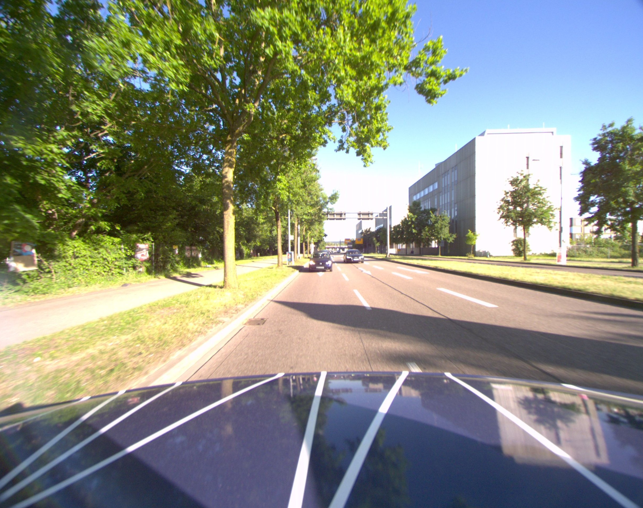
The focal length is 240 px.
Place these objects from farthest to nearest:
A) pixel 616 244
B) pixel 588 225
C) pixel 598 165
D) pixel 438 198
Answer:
pixel 438 198 → pixel 616 244 → pixel 588 225 → pixel 598 165

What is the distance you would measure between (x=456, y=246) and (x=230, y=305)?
5774 cm

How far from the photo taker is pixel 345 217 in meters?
33.4

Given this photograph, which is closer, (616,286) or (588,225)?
(616,286)

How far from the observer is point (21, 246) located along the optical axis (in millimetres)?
6699

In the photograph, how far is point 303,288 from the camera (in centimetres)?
1054

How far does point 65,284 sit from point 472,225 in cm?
5631

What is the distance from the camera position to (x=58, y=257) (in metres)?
7.96

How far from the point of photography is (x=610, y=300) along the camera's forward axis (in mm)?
6135

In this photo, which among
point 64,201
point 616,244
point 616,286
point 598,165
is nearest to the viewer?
point 64,201

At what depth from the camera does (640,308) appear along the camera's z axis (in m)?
5.50

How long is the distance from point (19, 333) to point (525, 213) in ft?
118

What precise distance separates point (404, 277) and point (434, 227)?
3982cm

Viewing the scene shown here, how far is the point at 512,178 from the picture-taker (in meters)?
27.2

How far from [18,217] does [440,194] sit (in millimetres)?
68668

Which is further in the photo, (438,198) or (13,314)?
(438,198)

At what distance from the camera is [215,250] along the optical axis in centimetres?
2592

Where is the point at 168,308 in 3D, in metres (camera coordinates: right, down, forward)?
(-4.12, 1.47, 6.59)

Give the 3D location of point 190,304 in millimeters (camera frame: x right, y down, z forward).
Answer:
(-3760, 1462, 7014)

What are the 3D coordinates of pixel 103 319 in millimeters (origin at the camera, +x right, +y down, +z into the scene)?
(-5114, 1535, 5750)

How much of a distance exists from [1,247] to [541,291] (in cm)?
1587

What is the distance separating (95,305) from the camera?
6978 millimetres
